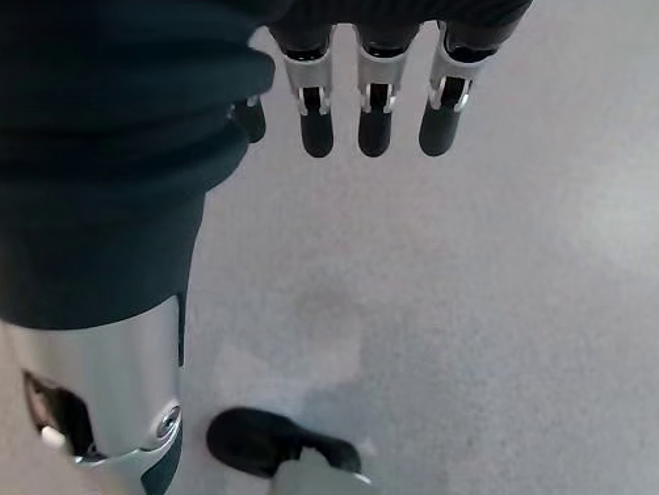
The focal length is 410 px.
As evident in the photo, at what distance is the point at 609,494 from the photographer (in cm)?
51.9

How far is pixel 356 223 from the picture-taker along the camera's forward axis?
62.3 centimetres

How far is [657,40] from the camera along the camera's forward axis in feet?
2.309

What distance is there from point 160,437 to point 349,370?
469mm

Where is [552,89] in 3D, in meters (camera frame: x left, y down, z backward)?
(-0.368, -0.260, -0.680)

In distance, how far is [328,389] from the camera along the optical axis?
1.834 ft

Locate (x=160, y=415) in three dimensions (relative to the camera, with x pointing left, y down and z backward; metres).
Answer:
(0.045, 0.045, -0.113)

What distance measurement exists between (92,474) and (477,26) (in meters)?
0.150

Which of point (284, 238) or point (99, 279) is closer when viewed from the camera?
point (99, 279)

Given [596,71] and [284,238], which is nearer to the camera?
[284,238]

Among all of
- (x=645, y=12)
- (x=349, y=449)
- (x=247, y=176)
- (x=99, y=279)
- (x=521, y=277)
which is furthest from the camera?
(x=645, y=12)

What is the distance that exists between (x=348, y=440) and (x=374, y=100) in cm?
48.0

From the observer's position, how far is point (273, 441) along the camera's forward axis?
1.715ft

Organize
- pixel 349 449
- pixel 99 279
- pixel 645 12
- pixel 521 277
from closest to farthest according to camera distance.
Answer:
pixel 99 279 < pixel 349 449 < pixel 521 277 < pixel 645 12

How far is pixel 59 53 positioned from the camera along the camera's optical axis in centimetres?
5.5

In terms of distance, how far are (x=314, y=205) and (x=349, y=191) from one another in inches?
2.35

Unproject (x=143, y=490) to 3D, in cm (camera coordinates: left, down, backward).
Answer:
(5.5, 7.2, -12.5)

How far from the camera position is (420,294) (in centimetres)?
59.1

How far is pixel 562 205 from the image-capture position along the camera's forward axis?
0.623 meters

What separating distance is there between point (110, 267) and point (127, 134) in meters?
0.027

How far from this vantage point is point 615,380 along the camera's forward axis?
55.4cm

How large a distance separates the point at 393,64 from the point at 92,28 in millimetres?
127

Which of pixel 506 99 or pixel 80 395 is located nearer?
pixel 80 395
